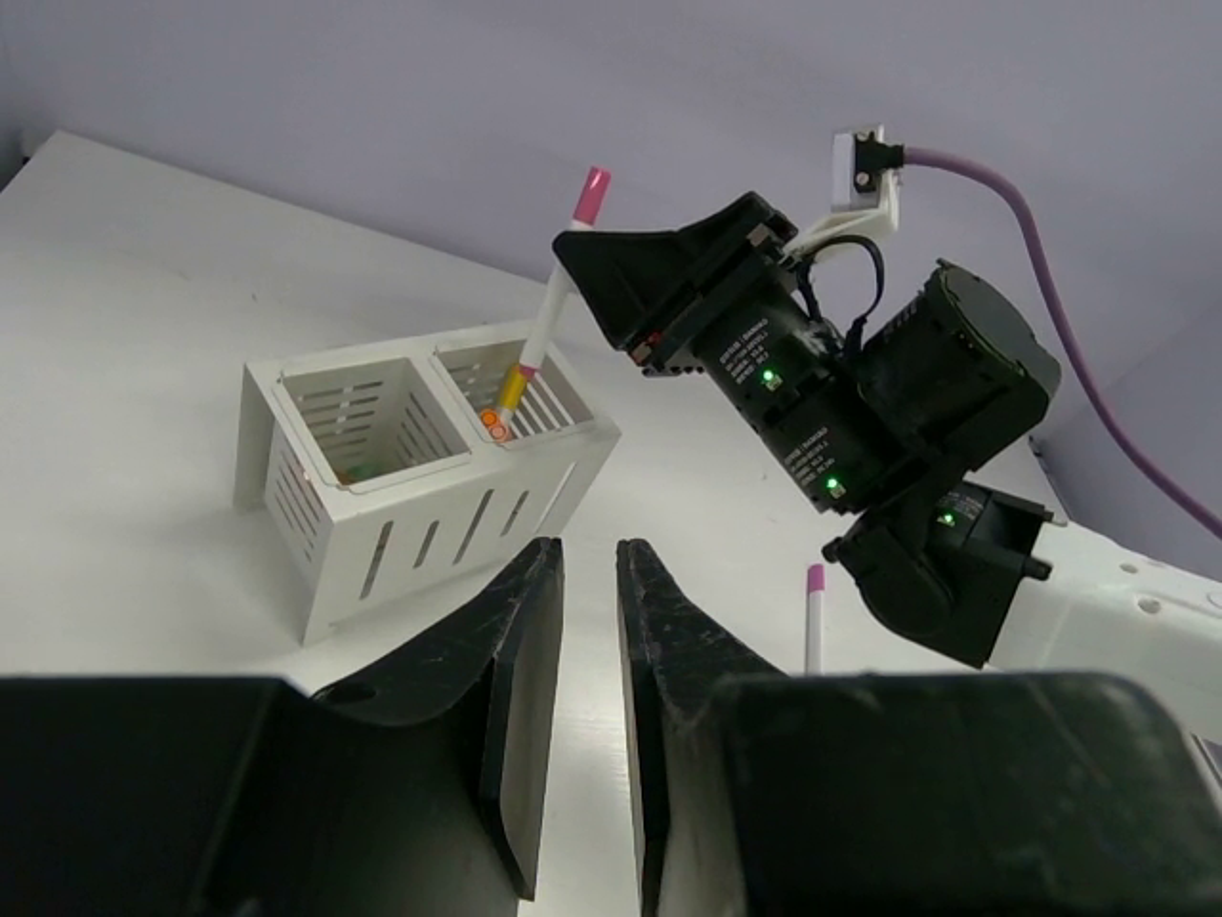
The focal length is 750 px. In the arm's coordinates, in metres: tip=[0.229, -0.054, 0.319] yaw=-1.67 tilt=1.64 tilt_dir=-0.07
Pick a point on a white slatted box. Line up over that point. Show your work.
White slatted box: pixel (447, 501)
Where the gripper would land: (353, 907)
Error right in the image ≈ -0.006 m, ignoring height (the point only appears right of the landing spot because of the viewpoint)
Error up in the image ≈ 0.171 m
Image right, in the arm's axes = (cos(yaw), sin(yaw)) = (cos(-1.67), sin(-1.67)) = (-0.099, -0.995)
Image up, in the arm's axes = (-sin(yaw), cos(yaw)) = (0.995, -0.099)
Move = error right × image right + error up × image up = -0.006 × (-0.099, -0.995) + 0.171 × (0.995, -0.099) = (0.171, -0.011) m
Target = tip + move = (0.229, -0.054) + (0.171, -0.011) = (0.400, -0.065) m
Distance to move = √(0.171² + (-0.011)²) = 0.171 m
Already lined up (within 0.02 m)? 0.171 ≥ 0.02, so no
